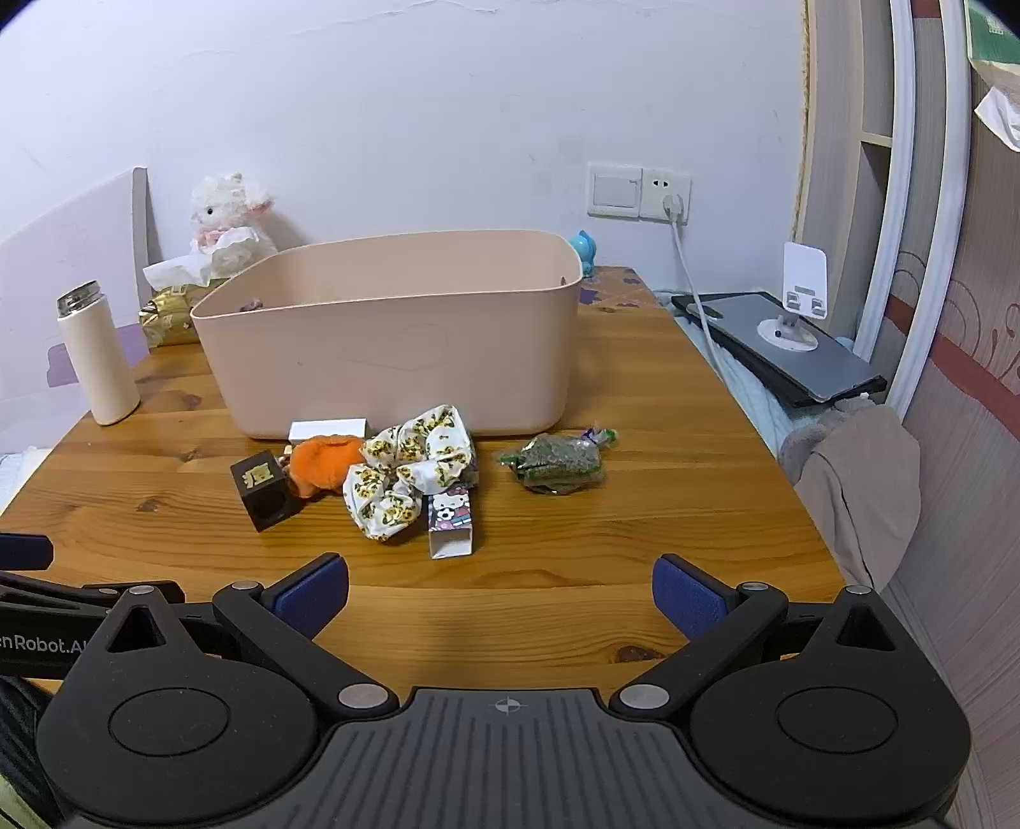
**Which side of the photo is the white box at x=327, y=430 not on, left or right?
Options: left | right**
right

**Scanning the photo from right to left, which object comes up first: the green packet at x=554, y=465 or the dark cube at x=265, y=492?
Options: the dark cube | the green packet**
the green packet

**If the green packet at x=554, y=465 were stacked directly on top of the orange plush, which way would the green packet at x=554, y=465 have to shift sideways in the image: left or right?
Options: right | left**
left

